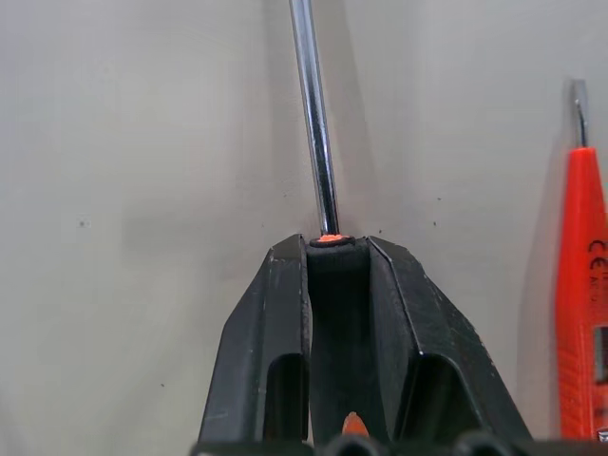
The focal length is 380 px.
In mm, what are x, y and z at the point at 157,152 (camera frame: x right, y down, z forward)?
(-41, -21, 104)

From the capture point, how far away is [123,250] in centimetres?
10.6

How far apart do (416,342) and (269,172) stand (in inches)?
2.43

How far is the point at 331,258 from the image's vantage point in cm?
9.0

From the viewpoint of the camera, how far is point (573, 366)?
0.106 m

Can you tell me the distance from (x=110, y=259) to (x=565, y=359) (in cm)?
13.5

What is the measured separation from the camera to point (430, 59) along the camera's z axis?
0.337 ft

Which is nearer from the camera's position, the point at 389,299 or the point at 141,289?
the point at 389,299

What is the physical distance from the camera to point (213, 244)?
10.7cm

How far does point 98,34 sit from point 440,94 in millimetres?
95

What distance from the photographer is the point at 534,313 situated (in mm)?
111

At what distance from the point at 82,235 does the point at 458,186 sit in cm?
10.8

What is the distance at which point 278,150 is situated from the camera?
104 mm

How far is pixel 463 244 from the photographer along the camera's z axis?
10.9cm

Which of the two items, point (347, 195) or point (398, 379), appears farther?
point (347, 195)

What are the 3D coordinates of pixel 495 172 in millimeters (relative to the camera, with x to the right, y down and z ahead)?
(55, -16, 107)

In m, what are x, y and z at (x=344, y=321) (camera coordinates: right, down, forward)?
(0.010, 0.023, 0.092)

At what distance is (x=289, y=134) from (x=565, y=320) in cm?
9.6

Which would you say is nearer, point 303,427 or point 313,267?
point 303,427

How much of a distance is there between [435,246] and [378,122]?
3.9 cm

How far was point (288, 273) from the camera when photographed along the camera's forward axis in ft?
0.252
